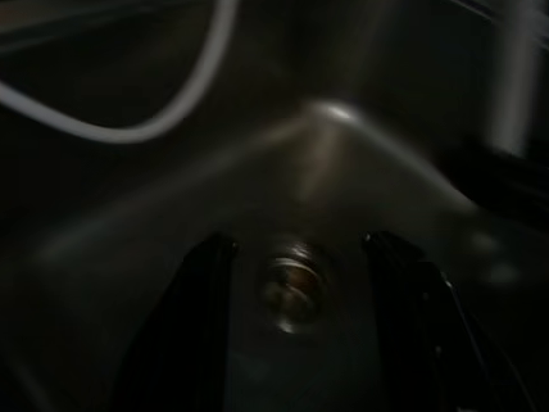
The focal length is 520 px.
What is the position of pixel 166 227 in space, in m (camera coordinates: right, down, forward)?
(-0.096, 0.019, 0.454)

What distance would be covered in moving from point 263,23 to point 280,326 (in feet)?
0.881

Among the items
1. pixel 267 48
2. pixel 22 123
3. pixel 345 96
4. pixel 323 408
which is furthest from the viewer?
pixel 345 96

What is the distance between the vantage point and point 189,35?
407 mm

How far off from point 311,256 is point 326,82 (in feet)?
0.658

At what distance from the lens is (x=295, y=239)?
1.658 feet

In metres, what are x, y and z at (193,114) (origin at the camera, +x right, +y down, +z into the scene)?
(-0.073, -0.081, 0.454)

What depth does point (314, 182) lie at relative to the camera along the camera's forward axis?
54.8 cm

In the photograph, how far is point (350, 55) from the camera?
22.13 inches

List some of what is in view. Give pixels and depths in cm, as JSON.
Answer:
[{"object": "drain", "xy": [294, 284], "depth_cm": 47.8}]

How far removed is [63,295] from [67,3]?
8.33 inches

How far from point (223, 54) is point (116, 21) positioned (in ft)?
0.372

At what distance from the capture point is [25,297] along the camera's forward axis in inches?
14.50

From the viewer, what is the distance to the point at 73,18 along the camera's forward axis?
327 millimetres

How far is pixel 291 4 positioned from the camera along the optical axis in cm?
47.7

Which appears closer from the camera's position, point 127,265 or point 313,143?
point 127,265

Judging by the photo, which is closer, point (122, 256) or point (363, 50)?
point (122, 256)

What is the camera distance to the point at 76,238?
16.15 inches
